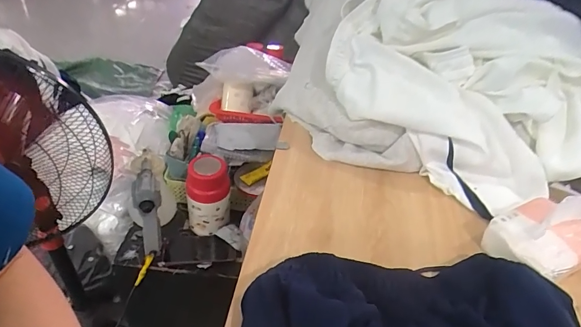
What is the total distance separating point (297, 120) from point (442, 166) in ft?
0.918

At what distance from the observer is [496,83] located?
0.585 meters

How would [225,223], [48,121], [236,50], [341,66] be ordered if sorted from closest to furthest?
1. [341,66]
2. [48,121]
3. [225,223]
4. [236,50]

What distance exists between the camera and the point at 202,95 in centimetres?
125.4

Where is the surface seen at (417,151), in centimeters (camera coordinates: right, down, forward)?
(20.1, -1.8, 59.8)

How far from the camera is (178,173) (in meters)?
0.971

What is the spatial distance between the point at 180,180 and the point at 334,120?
1.618 ft

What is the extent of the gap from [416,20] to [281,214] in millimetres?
397

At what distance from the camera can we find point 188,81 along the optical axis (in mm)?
2451

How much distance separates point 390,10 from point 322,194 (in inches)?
14.05

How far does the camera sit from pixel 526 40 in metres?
0.635

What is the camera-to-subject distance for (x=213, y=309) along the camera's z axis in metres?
1.097

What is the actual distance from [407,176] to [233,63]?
2.303ft

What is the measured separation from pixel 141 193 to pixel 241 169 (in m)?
0.295

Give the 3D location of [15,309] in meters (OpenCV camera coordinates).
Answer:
(-0.195, 0.103, 0.269)

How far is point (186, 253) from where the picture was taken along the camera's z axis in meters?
0.982

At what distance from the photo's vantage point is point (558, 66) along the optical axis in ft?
1.905

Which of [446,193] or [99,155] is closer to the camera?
[446,193]

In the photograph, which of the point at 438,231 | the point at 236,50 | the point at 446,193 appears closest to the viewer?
the point at 438,231

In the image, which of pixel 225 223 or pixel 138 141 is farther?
pixel 138 141

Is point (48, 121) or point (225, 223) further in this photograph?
point (225, 223)

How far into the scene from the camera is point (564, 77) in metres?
0.589

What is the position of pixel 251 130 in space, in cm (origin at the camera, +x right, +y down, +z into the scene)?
(-10.9, -9.3, 106.9)
